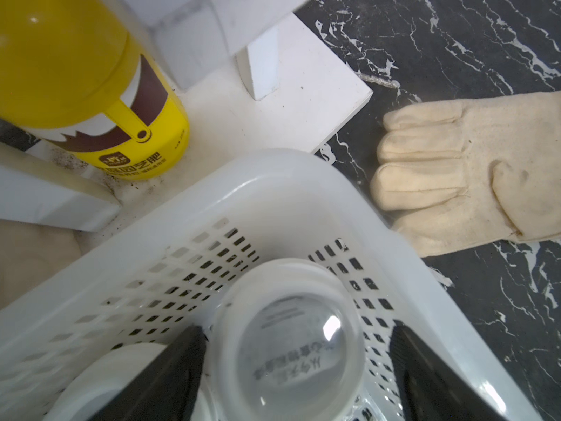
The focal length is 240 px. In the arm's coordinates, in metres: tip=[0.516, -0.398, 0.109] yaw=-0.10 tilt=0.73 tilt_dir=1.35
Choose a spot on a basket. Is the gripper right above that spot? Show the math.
Basket: at (297, 174)
Going straight down, the gripper lands at: (288, 307)
Offset right in the image ≈ -0.002 m
Offset up in the image ≈ 0.061 m
Image right, in the arm's axes = (cos(yaw), sin(yaw)) = (cos(-0.10), sin(-0.10)) = (0.995, -0.100)
Image up, in the arm's axes = (-sin(yaw), cos(yaw)) = (0.100, 0.995)
Move = offset right · image right + offset up · image up = -0.002 · (0.995, -0.100) + 0.061 · (0.100, 0.995) = (0.004, 0.061) m
Target = tip + move = (0.516, -0.398) + (0.004, 0.061) = (0.520, -0.337) m
Distance to move = √(0.004² + 0.061²) = 0.061 m
Lined up (within 0.02 m)? 0.061 ≥ 0.02, so no
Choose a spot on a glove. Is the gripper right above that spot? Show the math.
Glove: at (498, 164)
Going straight down, the gripper lands at: (288, 307)
Offset right in the image ≈ 0.190 m
Offset up in the image ≈ 0.112 m
Image right, in the arm's axes = (cos(yaw), sin(yaw)) = (cos(-0.10), sin(-0.10)) = (0.995, -0.100)
Image up, in the arm's axes = (-sin(yaw), cos(yaw)) = (0.100, 0.995)
Move = offset right · image right + offset up · image up = 0.190 · (0.995, -0.100) + 0.112 · (0.100, 0.995) = (0.200, 0.092) m
Target = tip + move = (0.516, -0.398) + (0.200, 0.092) = (0.716, -0.306) m
Distance to move = √(0.200² + 0.092²) = 0.220 m
Lined up (within 0.02 m)? 0.220 ≥ 0.02, so no
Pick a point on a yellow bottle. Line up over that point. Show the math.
Yellow bottle: at (79, 91)
Going straight down, the gripper lands at: (288, 307)
Offset right in the image ≈ -0.092 m
Offset up in the image ≈ 0.092 m
Image right, in the arm's axes = (cos(yaw), sin(yaw)) = (cos(-0.10), sin(-0.10)) = (0.995, -0.100)
Image up, in the arm's axes = (-sin(yaw), cos(yaw)) = (0.100, 0.995)
Move = offset right · image right + offset up · image up = -0.092 · (0.995, -0.100) + 0.092 · (0.100, 0.995) = (-0.082, 0.101) m
Target = tip + move = (0.516, -0.398) + (-0.082, 0.101) = (0.434, -0.297) m
Distance to move = √((-0.082)² + 0.101²) = 0.130 m
Lined up to begin with (within 0.02 m)? 0.130 ≥ 0.02, so no
